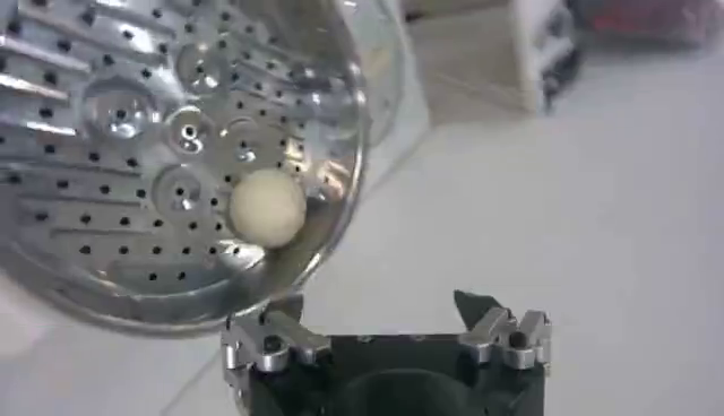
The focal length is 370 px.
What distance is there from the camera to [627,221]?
471 millimetres

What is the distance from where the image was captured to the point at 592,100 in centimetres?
71.5

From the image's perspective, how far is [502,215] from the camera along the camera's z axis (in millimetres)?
552

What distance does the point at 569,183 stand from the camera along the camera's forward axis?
21.95 inches

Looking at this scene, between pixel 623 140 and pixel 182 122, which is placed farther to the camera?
pixel 623 140

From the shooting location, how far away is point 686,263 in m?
0.400

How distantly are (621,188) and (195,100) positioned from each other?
0.550 metres

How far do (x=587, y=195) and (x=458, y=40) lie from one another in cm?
80.0

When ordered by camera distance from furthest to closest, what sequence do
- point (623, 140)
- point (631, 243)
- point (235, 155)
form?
point (623, 140) > point (631, 243) > point (235, 155)

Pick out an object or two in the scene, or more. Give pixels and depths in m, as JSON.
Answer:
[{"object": "pot", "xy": [125, 215], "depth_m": 0.280}, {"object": "pale bun", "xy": [268, 207], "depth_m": 0.332}, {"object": "perforated tray", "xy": [113, 170], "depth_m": 0.269}]

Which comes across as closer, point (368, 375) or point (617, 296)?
point (368, 375)

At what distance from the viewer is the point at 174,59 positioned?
0.287m

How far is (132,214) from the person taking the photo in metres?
0.284

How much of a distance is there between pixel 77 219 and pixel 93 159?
44 millimetres

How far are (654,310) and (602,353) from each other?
0.248 ft

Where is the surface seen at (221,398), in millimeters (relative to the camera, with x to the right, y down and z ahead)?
(-183, 236, 467)

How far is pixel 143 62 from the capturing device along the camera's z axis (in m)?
0.272

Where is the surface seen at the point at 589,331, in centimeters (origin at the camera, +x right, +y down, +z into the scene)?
(23.3, 12.2, 37.7)
